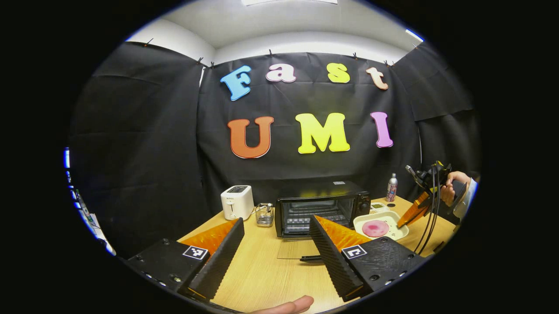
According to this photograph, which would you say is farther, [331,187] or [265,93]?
[265,93]

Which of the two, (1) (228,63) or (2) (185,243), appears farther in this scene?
(1) (228,63)

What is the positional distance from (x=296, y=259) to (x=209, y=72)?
4.636 feet

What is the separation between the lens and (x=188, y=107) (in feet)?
2.40

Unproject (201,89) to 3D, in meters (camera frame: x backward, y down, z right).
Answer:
(-0.839, -0.624, -0.590)

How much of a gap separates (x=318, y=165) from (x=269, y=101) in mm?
566

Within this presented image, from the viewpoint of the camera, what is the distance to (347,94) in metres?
0.82

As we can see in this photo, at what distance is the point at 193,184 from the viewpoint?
2.489ft

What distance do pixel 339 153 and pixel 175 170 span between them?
98.7 cm

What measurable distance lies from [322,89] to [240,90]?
0.59 m

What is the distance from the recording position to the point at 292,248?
0.36 meters

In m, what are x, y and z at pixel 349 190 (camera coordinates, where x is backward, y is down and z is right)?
(-0.422, 0.121, 0.245)

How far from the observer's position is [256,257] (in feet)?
1.05

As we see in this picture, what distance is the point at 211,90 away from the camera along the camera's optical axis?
0.85m

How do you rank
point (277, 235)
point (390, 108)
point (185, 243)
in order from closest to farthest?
point (185, 243) < point (277, 235) < point (390, 108)

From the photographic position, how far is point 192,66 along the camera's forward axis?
0.69m

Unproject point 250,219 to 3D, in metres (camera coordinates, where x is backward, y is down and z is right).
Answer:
(-0.586, 0.313, -0.126)

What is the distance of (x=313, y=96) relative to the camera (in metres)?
0.84

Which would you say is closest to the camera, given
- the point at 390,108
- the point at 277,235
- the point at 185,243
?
the point at 185,243

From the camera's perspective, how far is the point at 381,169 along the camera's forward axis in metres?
0.74

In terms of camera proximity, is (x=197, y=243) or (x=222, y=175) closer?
(x=197, y=243)

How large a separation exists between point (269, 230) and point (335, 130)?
73.5cm

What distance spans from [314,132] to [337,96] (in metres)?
0.37
